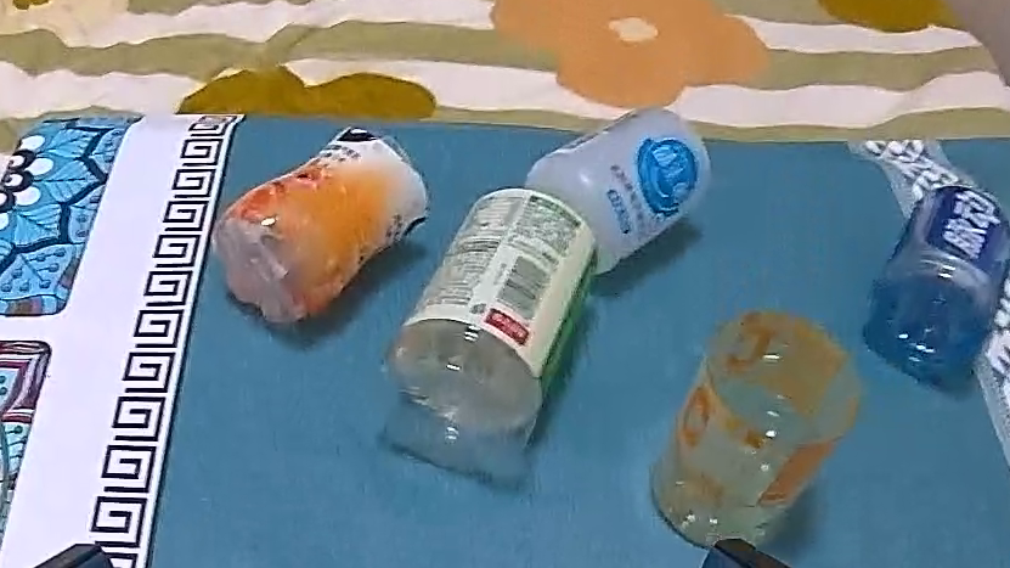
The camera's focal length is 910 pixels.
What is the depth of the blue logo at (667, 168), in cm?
42.0
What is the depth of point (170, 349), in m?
0.398
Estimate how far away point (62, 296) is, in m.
0.415
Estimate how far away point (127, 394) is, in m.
0.382
